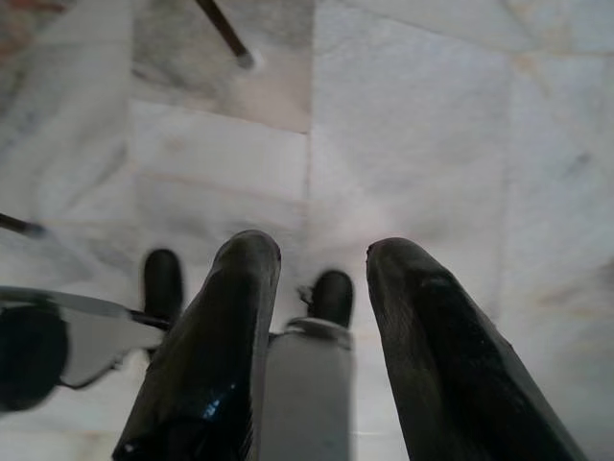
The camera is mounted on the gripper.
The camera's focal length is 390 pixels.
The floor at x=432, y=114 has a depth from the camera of 638 mm.
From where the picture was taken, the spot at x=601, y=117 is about 633 mm away.
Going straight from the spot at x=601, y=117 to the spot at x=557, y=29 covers 161 mm.
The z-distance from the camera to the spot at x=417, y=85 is 643 mm.
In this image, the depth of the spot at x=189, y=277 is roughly 655 mm.
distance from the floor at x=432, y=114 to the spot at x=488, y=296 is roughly 314 mm
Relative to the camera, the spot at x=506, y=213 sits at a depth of 635 mm.
